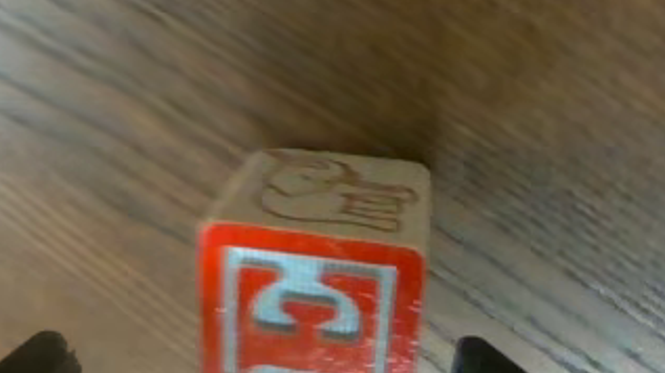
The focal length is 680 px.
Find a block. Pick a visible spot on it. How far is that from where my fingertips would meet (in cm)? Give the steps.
Where the fingertips would meet: at (254, 368), depth ≈ 9.5 cm
Block: at (315, 227), depth ≈ 9.1 cm
Forward = object depth − fingertip depth = 9.1 − 9.5 = -0.4 cm
Right of the fingertips ≈ 0.8 cm
Down from the fingertips ≈ -2.0 cm
Straight-line distance = √(forward² + right² + down²) = √((-0.4)² + 0.8² + (-2.0)²) = 2.2 cm
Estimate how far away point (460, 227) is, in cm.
11.5
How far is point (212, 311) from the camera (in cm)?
9.6
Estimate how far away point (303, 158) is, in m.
0.113
